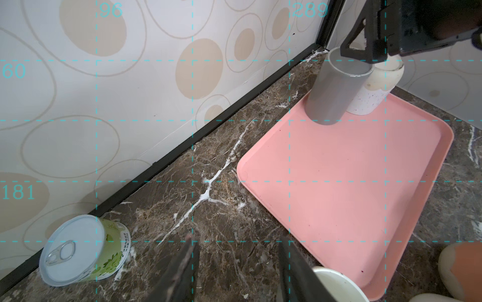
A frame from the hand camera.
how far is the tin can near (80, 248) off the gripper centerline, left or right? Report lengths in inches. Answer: 7.9 in left
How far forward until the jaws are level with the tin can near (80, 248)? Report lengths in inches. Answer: 3.2 in
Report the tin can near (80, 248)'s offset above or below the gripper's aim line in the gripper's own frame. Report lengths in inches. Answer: 4.5 in down
